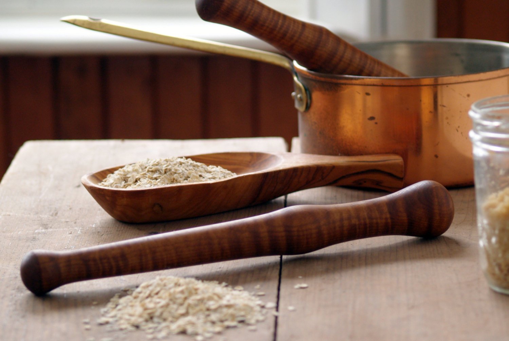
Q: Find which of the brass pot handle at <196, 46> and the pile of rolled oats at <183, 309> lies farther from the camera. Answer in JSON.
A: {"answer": "brass pot handle"}
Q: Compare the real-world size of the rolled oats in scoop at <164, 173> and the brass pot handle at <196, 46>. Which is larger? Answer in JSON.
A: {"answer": "brass pot handle"}
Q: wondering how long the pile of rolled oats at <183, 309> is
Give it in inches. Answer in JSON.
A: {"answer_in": 3.9}
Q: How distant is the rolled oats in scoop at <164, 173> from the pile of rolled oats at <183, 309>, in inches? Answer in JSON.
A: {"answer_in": 6.9}
